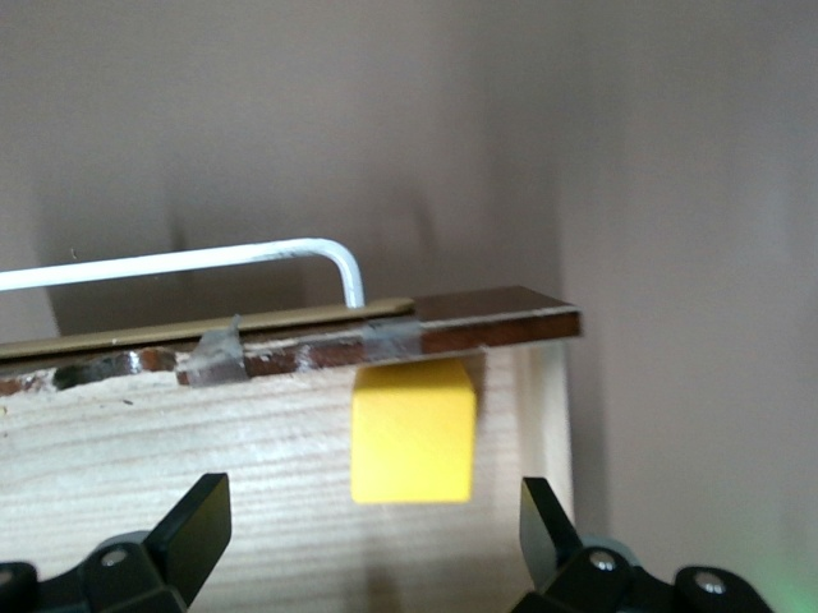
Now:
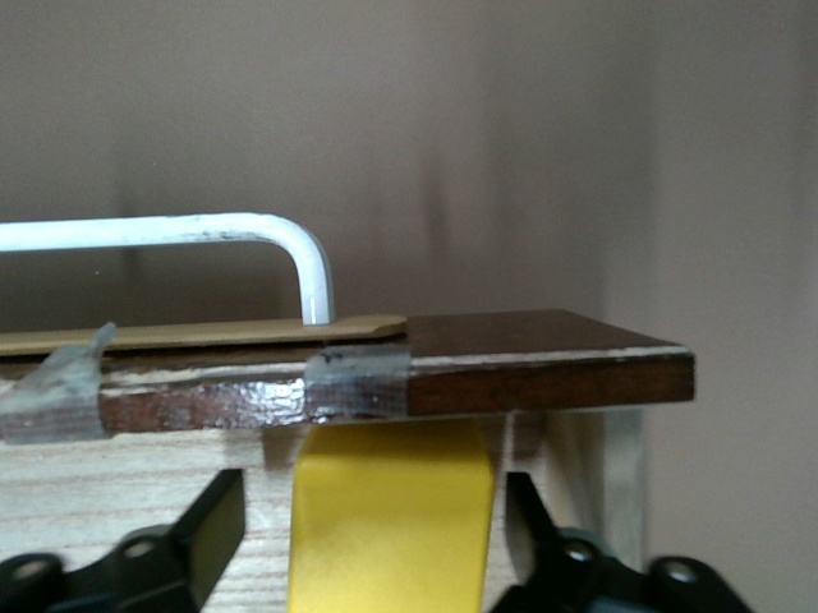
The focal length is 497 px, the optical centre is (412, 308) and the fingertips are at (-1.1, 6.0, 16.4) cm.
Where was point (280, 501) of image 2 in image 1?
[331, 432]
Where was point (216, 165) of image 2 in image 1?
[246, 186]
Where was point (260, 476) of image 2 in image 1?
[316, 416]
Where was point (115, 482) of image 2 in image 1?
[215, 426]
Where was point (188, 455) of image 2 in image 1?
[265, 404]
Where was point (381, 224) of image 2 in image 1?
[381, 224]
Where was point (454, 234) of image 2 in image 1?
[440, 227]
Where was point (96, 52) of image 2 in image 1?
[144, 103]
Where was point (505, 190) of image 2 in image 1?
[481, 189]
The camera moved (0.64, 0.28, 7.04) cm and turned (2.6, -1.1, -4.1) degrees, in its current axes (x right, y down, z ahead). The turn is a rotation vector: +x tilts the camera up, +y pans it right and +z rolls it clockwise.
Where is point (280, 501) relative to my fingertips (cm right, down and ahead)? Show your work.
Same point in image 1: (331, 432)
Lens distortion: small
Without the rotation = (331, 432) rotated by (-2.6, 1.1, 4.1) degrees = (330, 450)
Shift in y = 450 − 501 = -51 px
Pixels from centre = 450 − 308 = 142 px
Depth = (focal length × move down − pixels from centre × move ahead) ÷ shift = (497 × 0.28 − 142 × 7.04) ÷ (-51) = (139.16 − 999.68) ÷ (-51) = -860.52 ÷ (-51) = 16.9 cm
Right of the camera = (x − centre x) × depth ÷ focal length = (280 − 412) × 16.9 ÷ 497 = -4.5 cm
Down from the camera = (y − centre y) × depth ÷ focal length = (501 − 308) × 16.9 ÷ 497 = 6.6 cm
Offset = (right, down, depth) − fingertips = (-4.5, 6.6, 16.9) − (-1.1, 6.0, 16.4) = (-3.4, 0.6, 0.5) cm
Between the fingers? maybe
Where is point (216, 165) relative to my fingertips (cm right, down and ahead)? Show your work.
Same point in image 1: (246, 186)
Lens distortion: small
Without the rotation = (246, 186) rotated by (-2.6, 1.1, 4.1) degrees = (266, 199)
Shift in x = 266 − 216 = 50 px
Pixels from centre = 266 − 412 = -146 px
Depth = (focal length × move right − pixels from centre × move ahead) ÷ shift = (497 × 0.64 − (-146) × 7.04) ÷ 50 = (318.08 − (-1027.84)) ÷ 50 = 1345.92 ÷ 50 = 26.9 cm
Right of the camera = (x − centre x) × depth ÷ focal length = (216 − 412) × 26.9 ÷ 497 = -10.6 cm
Down from the camera = (y − centre y) × depth ÷ focal length = (165 − 308) × 26.9 ÷ 497 = -7.7 cm
Offset = (right, down, depth) − fingertips = (-10.6, -7.7, 26.9) − (-1.1, 6.0, 16.4) = (-9.5, -13.7, 10.5) cm
Between the fingers? no
